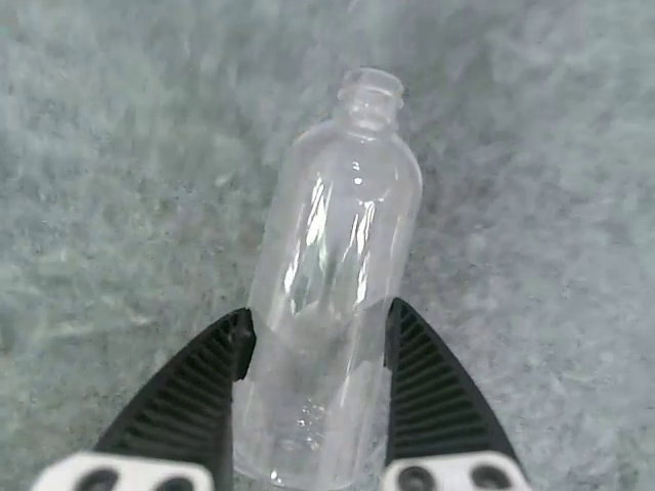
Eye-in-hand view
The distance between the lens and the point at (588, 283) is 206 mm.
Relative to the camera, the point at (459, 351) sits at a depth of 195 mm.
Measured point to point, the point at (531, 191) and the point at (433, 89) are 59 mm apart.
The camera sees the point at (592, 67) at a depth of 202 mm.
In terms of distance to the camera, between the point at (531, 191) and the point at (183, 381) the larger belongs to the point at (531, 191).
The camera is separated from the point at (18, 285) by 156 mm.
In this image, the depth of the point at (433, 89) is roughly 186 mm.
